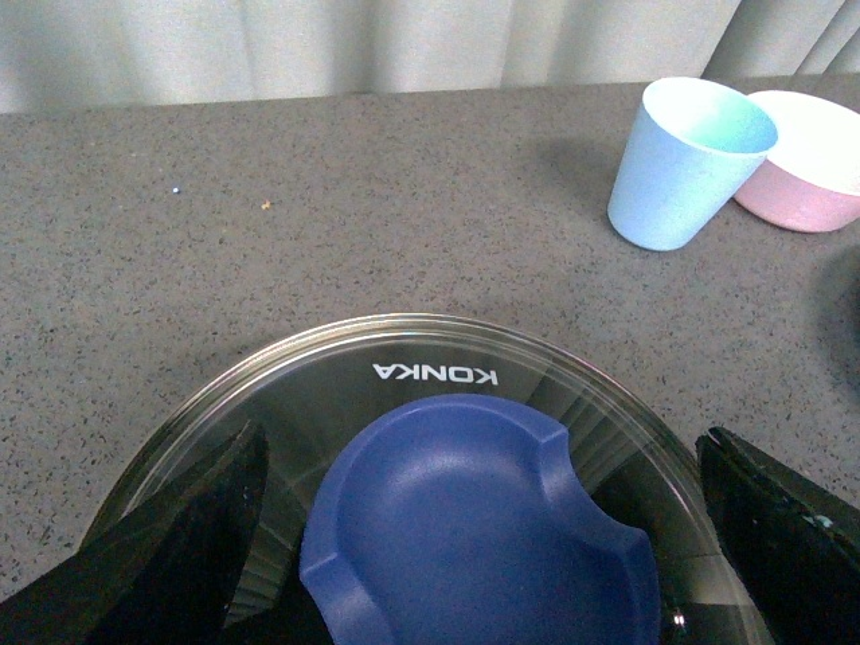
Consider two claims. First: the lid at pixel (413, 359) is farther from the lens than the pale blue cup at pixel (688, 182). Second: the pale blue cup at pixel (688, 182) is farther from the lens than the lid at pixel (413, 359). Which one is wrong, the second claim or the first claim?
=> the first claim
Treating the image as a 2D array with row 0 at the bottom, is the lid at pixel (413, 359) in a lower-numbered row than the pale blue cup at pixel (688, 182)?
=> yes
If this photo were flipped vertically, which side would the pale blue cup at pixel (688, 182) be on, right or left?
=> right
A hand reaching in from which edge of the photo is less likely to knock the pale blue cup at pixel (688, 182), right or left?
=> left
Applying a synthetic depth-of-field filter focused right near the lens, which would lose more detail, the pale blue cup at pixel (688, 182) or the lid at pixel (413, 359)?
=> the pale blue cup
